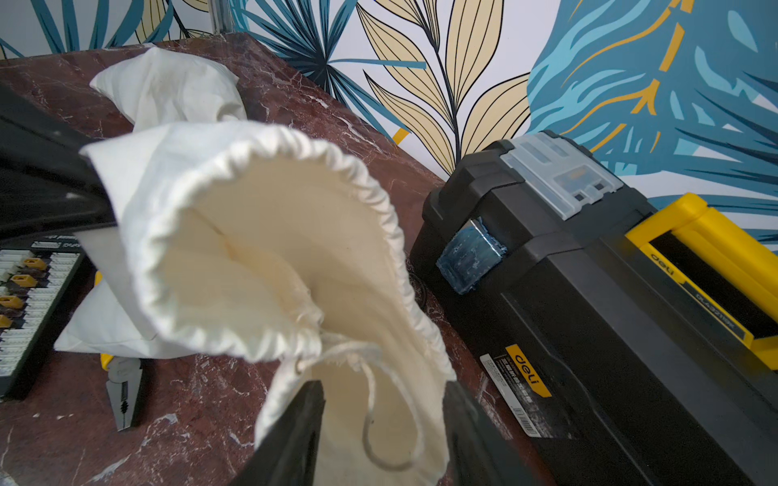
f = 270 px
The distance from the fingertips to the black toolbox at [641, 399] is 9 in.
